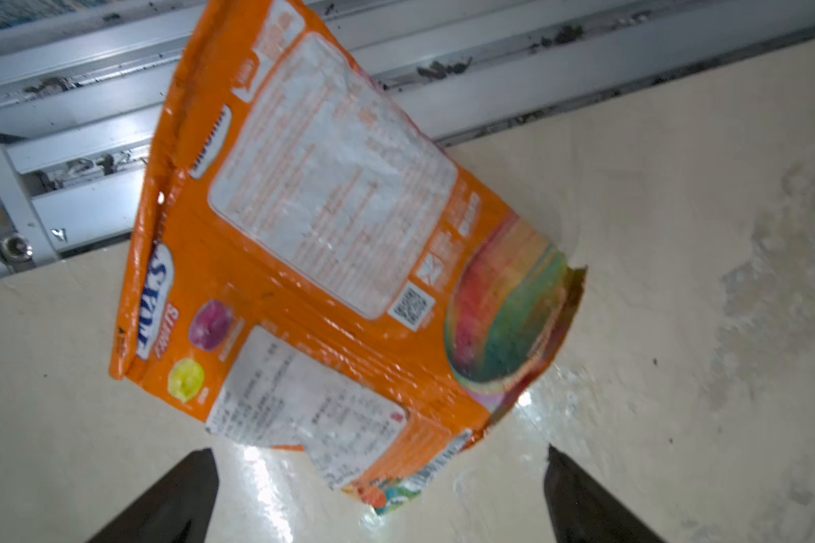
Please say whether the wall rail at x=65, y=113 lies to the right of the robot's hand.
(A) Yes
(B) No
B
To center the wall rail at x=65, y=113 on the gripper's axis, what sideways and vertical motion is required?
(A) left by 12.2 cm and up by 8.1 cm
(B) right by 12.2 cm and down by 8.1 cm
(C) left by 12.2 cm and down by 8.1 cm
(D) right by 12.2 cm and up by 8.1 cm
A
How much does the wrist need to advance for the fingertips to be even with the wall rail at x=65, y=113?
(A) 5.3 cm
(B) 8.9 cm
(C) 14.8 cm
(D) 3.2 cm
B
